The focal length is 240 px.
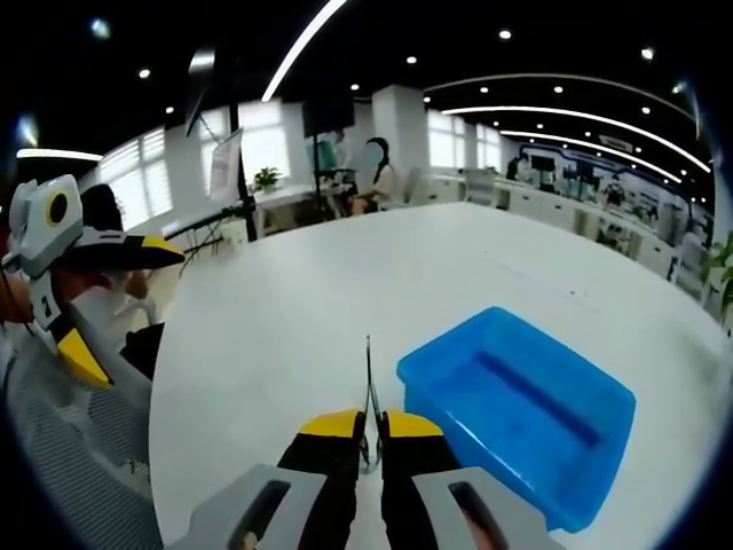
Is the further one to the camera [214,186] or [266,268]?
[214,186]

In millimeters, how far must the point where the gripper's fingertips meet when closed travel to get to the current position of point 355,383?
84

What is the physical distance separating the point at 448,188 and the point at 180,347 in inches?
132.38

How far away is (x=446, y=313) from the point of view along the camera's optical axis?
29.0 centimetres

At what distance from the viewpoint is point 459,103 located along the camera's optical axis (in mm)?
3817

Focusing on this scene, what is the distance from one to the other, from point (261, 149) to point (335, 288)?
4.303 m

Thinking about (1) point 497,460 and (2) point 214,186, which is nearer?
(1) point 497,460

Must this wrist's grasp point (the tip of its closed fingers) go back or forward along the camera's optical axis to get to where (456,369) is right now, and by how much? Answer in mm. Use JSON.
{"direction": "forward", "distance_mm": 73}

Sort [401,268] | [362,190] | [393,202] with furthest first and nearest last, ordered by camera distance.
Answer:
[362,190]
[393,202]
[401,268]

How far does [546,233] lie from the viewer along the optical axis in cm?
60.5

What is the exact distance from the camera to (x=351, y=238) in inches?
22.29

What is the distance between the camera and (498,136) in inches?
187.78

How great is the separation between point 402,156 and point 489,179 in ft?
6.072

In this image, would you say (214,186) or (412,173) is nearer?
(214,186)

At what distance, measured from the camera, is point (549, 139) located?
364.7cm

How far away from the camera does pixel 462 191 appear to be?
109.18 inches

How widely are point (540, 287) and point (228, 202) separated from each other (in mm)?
815

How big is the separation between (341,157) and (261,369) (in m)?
1.880

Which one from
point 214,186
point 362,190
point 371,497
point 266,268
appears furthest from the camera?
point 362,190

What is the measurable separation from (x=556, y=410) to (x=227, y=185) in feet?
2.938

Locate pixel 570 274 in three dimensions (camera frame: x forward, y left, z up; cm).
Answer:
(36.3, -40.6, 3.9)

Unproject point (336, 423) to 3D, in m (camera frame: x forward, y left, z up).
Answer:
(0.085, 0.013, -0.051)

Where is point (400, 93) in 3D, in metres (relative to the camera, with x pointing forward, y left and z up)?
(3.035, -0.520, 3.382)

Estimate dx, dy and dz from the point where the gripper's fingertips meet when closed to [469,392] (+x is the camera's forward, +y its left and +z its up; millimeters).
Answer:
(57, -81, -23)

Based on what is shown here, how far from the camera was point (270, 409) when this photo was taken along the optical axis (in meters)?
0.180

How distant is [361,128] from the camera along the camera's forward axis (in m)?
4.015

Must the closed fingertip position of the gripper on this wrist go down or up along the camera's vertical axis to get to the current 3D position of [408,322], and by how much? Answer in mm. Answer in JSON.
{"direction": "up", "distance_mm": 28}
